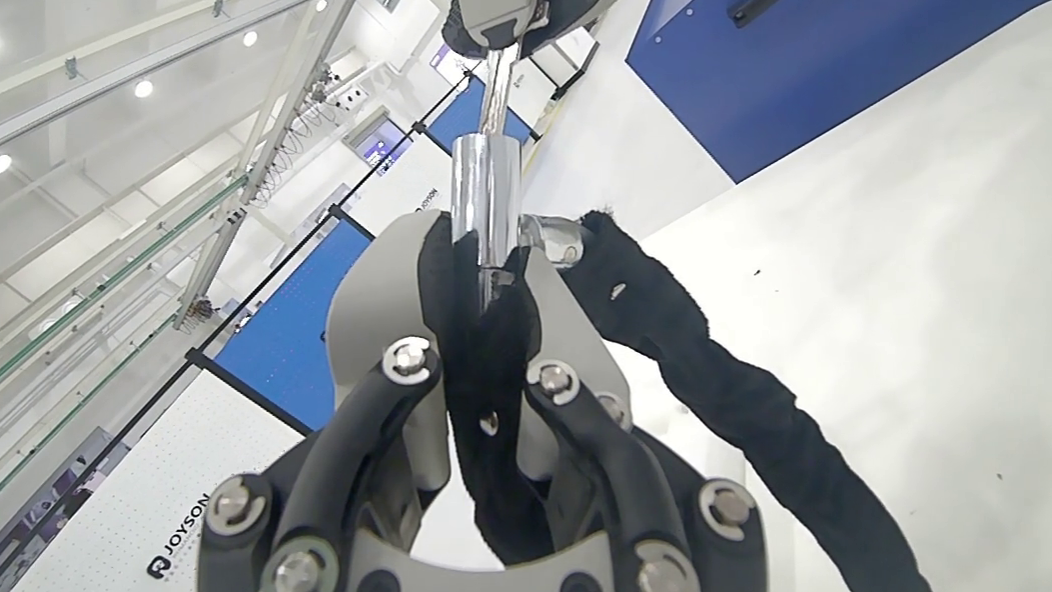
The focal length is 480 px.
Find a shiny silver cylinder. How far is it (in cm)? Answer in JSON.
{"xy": [484, 171], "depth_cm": 12.5}
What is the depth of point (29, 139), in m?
3.784
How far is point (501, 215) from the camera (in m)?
0.125
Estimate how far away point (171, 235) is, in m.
5.531
